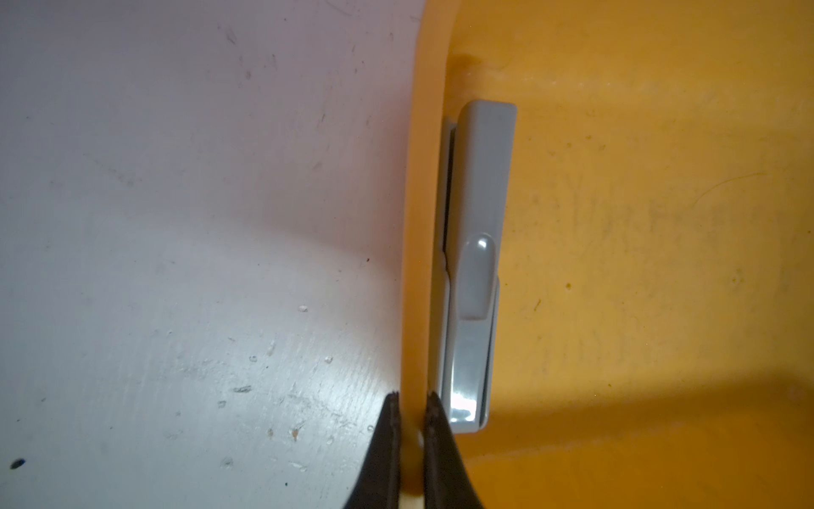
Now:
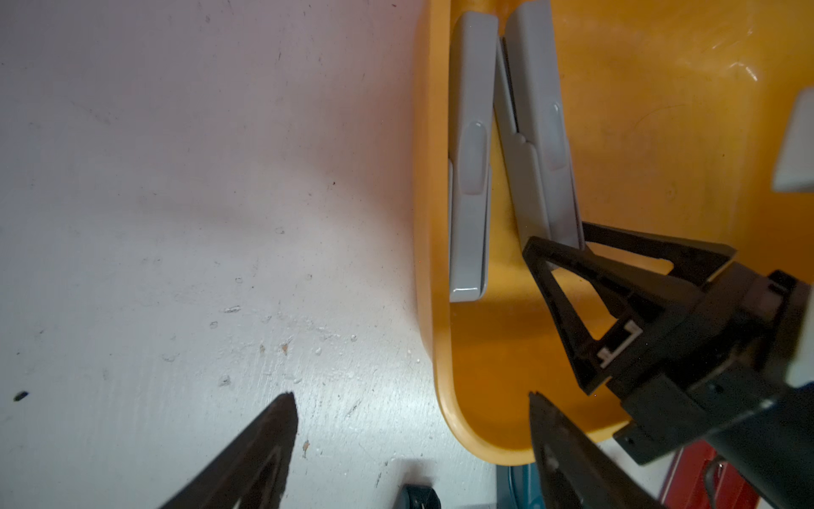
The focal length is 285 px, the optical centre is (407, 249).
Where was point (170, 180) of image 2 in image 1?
[191, 248]
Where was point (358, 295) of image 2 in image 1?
[381, 383]
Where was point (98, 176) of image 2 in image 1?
[115, 240]
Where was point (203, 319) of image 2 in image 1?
[211, 397]
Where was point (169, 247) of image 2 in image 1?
[182, 319]
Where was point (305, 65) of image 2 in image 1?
[350, 128]
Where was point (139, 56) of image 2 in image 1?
[170, 113]
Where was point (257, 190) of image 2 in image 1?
[283, 264]
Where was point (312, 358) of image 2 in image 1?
[323, 446]
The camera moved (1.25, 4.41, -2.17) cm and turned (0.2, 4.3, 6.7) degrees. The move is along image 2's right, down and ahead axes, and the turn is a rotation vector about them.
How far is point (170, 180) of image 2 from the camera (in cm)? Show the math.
Match in image 1: (191, 248)
Lens distortion: small
With the camera's turn undone = (191, 248) rotated by (-0.2, -4.3, -6.7) degrees = (157, 277)
Shift in y = 277 - 180 = 97 px
Pixels from centre = 277 - 249 = 28 px
Depth = (focal length * move down - pixels from centre * move ahead) / shift = (285 * 4.41 - 28 * (-2.17)) / 97 = (1256.85 - (-60.76)) / 97 = 1317.61 / 97 = 13.6 cm
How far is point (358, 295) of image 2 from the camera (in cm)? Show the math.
Match in image 1: (381, 383)
Lens distortion: small, but non-square pixels can throw off triangulation
Depth: about 17.5 cm
